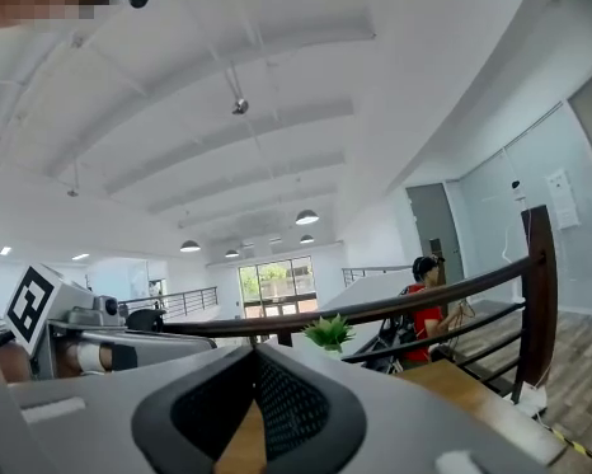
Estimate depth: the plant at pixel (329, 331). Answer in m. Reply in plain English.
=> The distance from the camera to the plant at pixel (329, 331) comes out to 0.62 m.
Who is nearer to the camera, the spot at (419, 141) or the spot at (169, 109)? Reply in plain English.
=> Between the spot at (419, 141) and the spot at (169, 109), the one closer to the camera is the spot at (419, 141).
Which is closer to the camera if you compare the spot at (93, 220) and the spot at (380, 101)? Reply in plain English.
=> Looking at the spot at (93, 220) and the spot at (380, 101), the camera sits closer to the spot at (380, 101).
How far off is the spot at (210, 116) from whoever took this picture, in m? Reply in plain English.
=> From the viewpoint of this photo, the spot at (210, 116) is 2.76 m away.
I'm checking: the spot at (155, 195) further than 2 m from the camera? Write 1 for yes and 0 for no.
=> 1
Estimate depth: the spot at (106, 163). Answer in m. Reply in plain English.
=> By my estimate, the spot at (106, 163) is 2.64 m from the camera.
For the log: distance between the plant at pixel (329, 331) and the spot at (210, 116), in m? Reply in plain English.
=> The spot at (210, 116) lies at a distance from the plant at pixel (329, 331) of about 3.53 m.
